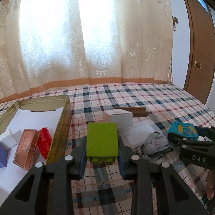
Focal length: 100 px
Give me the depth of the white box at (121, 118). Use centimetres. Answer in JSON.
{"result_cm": 16.6}
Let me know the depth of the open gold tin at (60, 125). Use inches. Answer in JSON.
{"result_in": 6.1}
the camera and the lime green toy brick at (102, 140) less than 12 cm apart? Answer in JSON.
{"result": true}
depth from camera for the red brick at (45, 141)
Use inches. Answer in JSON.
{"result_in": 5.8}
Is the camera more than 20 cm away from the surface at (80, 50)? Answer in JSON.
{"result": true}
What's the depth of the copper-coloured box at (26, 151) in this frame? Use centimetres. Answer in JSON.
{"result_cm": 11.4}
